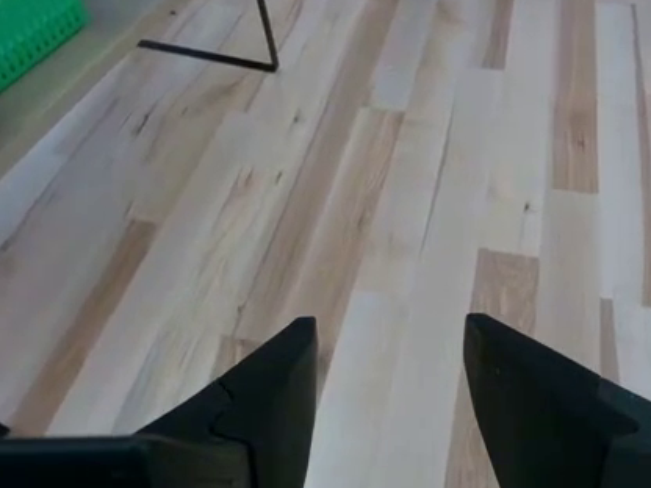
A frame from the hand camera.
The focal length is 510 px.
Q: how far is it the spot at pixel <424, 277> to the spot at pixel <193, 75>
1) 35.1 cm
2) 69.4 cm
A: 1)
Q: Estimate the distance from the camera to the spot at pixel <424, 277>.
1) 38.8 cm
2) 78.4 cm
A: 1)
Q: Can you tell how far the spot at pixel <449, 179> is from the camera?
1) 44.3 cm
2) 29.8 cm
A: 1)
